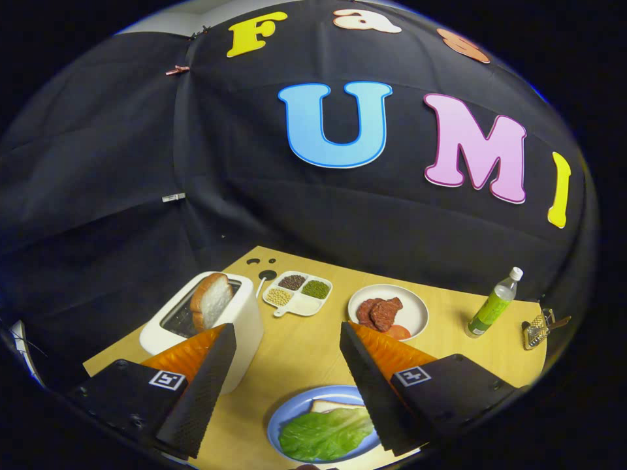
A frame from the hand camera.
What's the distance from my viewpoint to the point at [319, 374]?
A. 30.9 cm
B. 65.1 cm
A

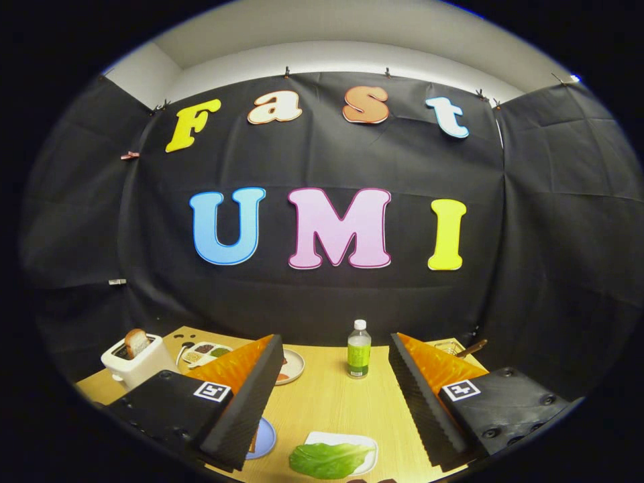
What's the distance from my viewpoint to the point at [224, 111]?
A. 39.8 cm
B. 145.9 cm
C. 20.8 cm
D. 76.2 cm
D

